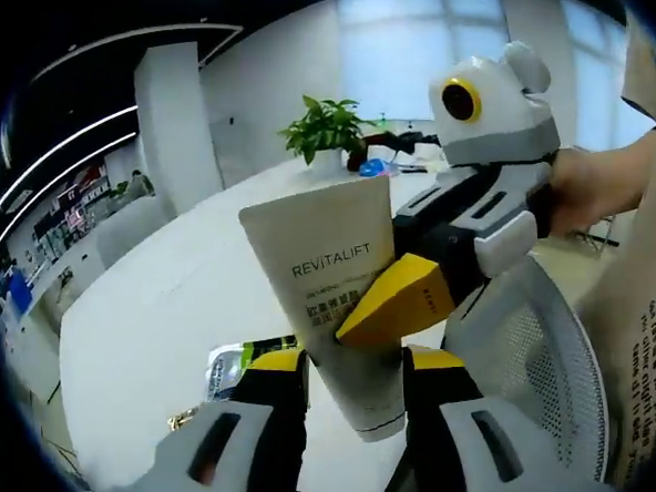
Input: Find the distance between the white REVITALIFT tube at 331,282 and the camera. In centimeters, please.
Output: 9.2 cm.
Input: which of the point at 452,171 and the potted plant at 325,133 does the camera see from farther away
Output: The potted plant at 325,133.
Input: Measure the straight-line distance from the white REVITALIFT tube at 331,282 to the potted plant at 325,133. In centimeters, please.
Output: 88.1 cm.
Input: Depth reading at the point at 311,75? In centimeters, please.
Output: 198.2 cm.
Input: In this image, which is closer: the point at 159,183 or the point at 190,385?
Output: The point at 190,385.
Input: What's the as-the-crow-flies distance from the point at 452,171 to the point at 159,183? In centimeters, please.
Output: 306.2 cm.
